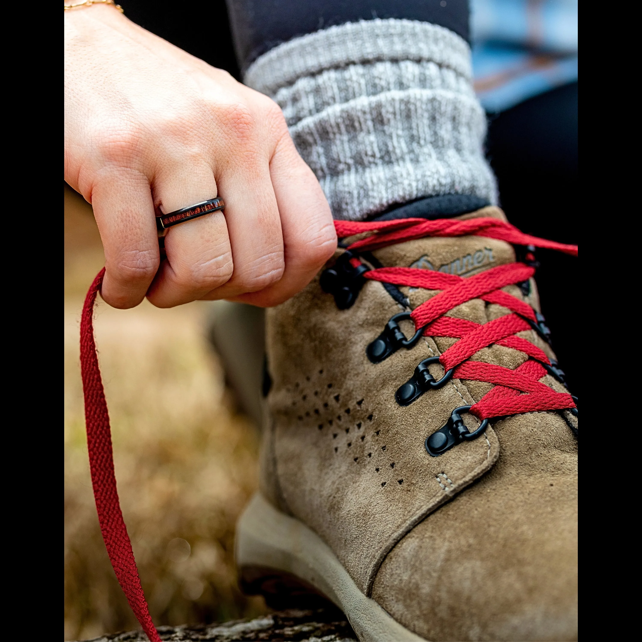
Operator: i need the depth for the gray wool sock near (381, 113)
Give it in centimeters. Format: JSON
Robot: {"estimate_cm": 32.2}
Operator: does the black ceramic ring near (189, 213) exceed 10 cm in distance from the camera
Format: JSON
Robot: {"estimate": true}
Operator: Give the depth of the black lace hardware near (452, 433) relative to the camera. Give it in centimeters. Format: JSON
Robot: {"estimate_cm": 28.3}
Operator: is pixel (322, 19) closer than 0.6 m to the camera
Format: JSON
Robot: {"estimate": true}
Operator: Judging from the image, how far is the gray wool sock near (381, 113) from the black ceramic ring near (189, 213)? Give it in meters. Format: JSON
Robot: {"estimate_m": 0.093}
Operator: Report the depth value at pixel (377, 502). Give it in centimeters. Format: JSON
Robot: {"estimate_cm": 28.9}
